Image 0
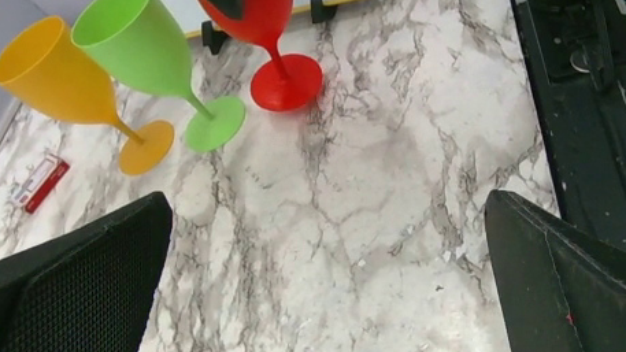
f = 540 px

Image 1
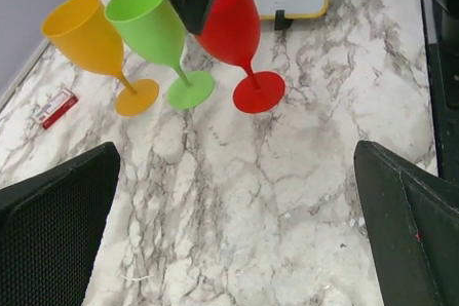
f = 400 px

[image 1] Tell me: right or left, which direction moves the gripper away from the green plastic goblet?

right

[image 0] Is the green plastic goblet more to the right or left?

left

